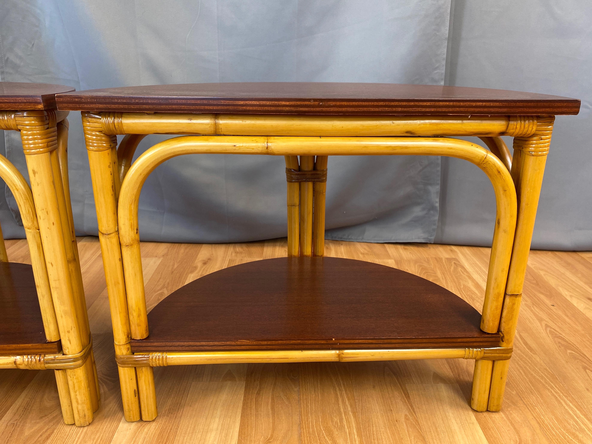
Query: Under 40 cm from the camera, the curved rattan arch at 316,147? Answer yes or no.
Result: No
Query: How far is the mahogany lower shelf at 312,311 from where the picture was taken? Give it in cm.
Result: About 113.6 cm
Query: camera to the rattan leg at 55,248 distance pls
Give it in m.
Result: About 1.001 m
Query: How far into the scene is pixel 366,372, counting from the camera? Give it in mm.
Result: About 1237 mm
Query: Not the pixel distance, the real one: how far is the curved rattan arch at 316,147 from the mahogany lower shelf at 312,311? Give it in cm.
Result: About 30.1 cm
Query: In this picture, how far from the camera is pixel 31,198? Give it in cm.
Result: About 98.3 cm
